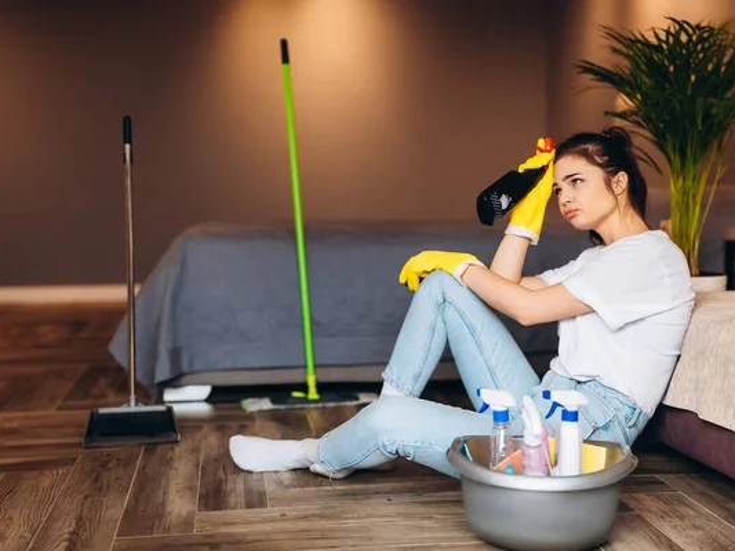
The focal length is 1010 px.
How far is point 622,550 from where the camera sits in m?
1.76

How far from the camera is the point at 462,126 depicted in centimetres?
665

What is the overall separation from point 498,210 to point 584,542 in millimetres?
689

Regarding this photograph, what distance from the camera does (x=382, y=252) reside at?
10.6 feet

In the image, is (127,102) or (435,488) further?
(127,102)

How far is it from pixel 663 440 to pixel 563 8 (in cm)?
467

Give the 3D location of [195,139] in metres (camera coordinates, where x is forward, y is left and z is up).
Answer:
(6.37, 1.09, 0.86)

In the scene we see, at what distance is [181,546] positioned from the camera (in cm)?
182

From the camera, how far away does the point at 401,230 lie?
11.0 ft

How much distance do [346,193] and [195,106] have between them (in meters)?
1.10

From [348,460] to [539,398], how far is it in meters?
0.41

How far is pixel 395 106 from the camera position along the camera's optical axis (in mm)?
6584

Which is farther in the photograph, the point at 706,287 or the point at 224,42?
the point at 224,42

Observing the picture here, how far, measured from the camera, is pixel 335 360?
127 inches

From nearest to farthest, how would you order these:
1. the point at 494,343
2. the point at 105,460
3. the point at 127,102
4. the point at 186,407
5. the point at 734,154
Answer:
the point at 494,343, the point at 105,460, the point at 186,407, the point at 734,154, the point at 127,102

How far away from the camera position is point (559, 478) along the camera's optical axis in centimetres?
161

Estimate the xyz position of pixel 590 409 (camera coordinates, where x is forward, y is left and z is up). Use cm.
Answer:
(188, -42, -25)

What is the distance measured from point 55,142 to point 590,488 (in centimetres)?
529

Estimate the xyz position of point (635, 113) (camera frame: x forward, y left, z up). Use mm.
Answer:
(2897, -770, 466)

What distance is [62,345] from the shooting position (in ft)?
14.5

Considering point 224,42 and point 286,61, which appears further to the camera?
point 224,42

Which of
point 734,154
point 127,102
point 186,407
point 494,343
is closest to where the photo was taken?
point 494,343

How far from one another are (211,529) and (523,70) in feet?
17.5
